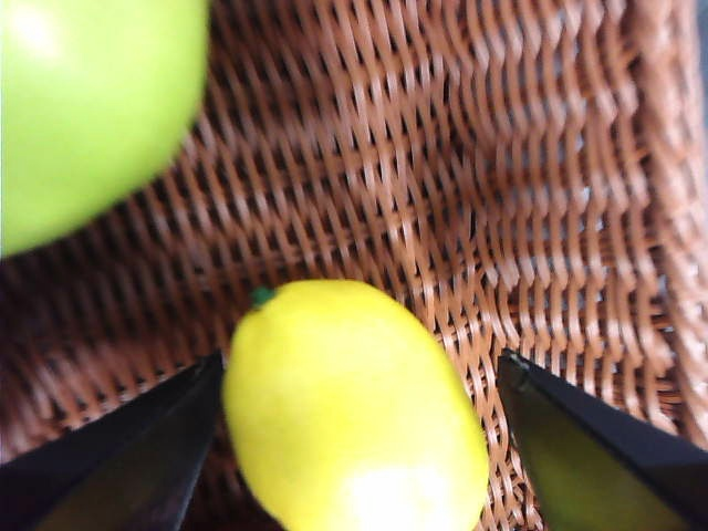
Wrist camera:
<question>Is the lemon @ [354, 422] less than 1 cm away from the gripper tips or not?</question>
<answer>Nope</answer>
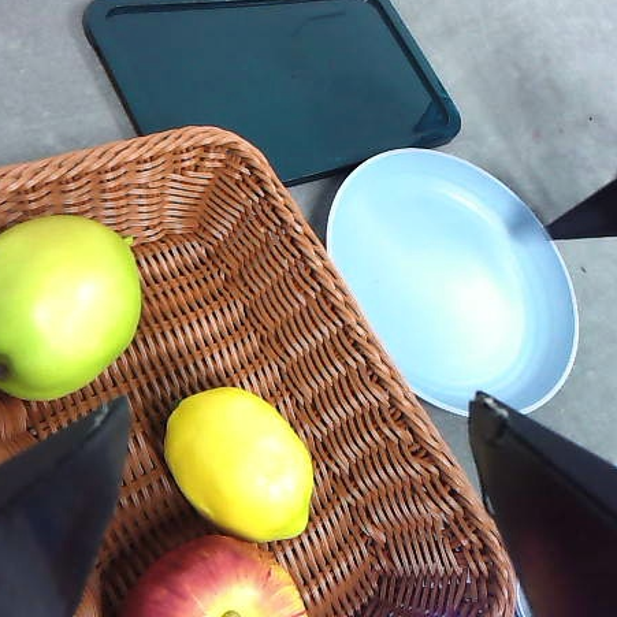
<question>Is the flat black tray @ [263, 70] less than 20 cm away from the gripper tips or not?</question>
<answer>Nope</answer>
